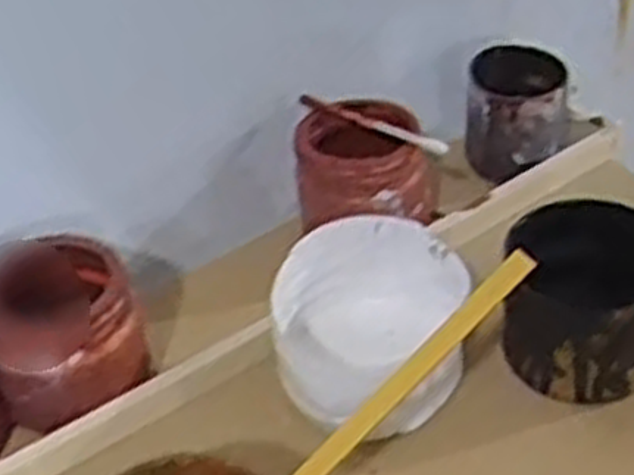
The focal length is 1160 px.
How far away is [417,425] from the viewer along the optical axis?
0.434 meters

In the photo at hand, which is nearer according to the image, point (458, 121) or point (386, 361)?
point (386, 361)

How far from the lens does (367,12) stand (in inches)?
20.70

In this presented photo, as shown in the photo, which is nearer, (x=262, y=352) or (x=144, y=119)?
(x=262, y=352)

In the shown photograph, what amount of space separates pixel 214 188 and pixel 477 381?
0.150m

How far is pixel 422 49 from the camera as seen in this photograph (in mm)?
553

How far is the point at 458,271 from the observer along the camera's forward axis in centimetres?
44.2

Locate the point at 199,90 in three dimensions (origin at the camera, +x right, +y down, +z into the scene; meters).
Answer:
(-0.050, -0.063, 0.504)

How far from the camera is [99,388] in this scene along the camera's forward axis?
0.431 metres

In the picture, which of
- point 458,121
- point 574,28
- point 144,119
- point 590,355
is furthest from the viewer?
point 574,28

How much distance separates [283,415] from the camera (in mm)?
448

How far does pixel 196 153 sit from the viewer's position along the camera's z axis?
20.07 inches

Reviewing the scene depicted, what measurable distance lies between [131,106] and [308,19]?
87mm

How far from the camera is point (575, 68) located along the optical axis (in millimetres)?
636

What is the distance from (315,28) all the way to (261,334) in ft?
0.523

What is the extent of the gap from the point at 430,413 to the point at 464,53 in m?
0.204

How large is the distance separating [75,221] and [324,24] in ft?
0.454

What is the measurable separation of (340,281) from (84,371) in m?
0.103

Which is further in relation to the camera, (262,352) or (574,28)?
(574,28)

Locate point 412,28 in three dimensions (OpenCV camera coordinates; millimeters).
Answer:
(45, -99, 545)

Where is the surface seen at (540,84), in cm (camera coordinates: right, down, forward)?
(10.6, -7.3, 54.1)

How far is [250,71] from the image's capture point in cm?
51.3

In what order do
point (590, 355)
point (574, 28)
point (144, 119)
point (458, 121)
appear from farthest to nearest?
1. point (574, 28)
2. point (458, 121)
3. point (144, 119)
4. point (590, 355)
